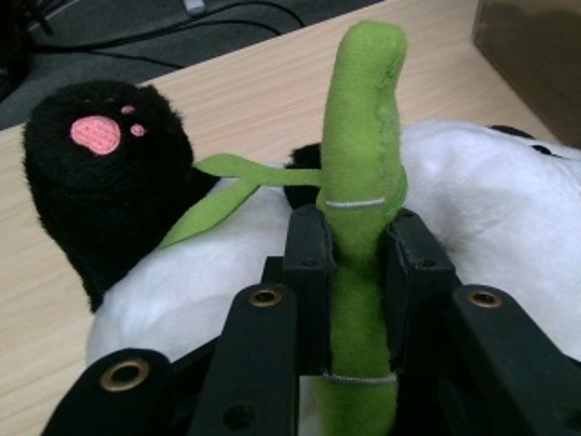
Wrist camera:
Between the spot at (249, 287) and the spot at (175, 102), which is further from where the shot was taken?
The spot at (175, 102)
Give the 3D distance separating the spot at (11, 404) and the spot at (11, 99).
148.2 centimeters
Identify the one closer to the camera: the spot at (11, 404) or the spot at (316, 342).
The spot at (316, 342)
